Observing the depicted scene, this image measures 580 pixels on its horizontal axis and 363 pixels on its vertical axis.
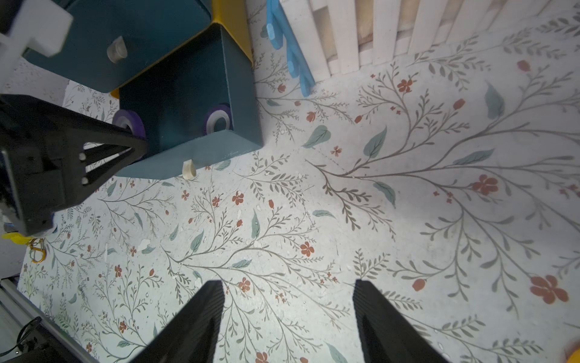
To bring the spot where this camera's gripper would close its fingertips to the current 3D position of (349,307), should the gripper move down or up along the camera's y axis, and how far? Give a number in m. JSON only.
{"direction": "down", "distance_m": 0.065}

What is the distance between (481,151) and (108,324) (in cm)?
53.8

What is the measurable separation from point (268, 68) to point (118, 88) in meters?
0.211

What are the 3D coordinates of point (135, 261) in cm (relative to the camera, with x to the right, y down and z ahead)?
(-24.2, 12.4, 32.2)

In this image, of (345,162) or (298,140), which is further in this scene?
(298,140)

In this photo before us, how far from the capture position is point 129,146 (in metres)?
0.209

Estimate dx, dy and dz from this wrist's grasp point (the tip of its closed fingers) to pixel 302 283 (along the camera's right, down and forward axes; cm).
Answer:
(1.6, 5.4, 12.0)

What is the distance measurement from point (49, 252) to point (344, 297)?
1.998 ft

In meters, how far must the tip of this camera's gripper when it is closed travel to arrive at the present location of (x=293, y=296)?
0.139

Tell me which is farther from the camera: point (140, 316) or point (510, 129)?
point (140, 316)

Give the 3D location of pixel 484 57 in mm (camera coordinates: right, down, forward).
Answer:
(175, -99, 179)

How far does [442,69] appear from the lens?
7.51 inches

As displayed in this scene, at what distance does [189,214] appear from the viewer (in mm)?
290

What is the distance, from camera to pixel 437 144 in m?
0.184

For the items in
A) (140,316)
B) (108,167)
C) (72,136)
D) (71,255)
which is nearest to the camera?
(72,136)

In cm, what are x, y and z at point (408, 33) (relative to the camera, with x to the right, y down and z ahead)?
(10.7, -11.9, 17.9)

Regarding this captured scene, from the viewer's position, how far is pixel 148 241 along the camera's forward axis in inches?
12.45

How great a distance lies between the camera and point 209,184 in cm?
28.4

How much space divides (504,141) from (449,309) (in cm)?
13.6

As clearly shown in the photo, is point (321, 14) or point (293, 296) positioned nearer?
point (321, 14)

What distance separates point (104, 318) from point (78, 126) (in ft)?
1.099

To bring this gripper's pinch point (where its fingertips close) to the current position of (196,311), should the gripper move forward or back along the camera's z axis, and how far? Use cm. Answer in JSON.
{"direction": "back", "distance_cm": 2.1}

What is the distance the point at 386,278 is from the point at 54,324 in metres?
0.599

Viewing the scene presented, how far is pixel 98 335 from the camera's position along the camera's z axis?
0.332 meters

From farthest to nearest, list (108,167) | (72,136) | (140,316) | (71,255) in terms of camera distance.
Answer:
1. (71,255)
2. (140,316)
3. (108,167)
4. (72,136)

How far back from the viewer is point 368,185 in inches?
7.97

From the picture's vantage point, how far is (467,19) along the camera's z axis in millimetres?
166
